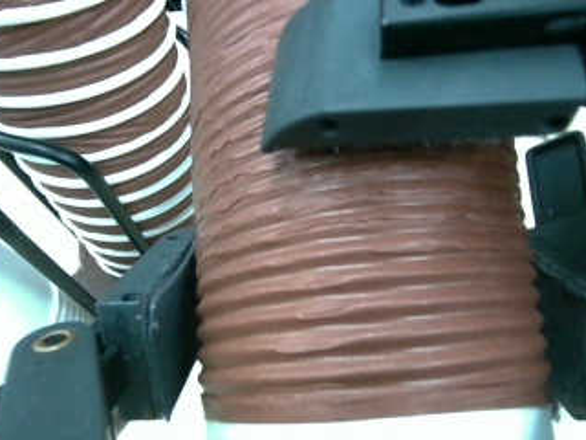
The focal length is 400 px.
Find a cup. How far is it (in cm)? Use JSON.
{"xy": [359, 312], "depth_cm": 5.3}
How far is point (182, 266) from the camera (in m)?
0.079
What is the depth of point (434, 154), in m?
0.058
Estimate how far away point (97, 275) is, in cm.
24.6
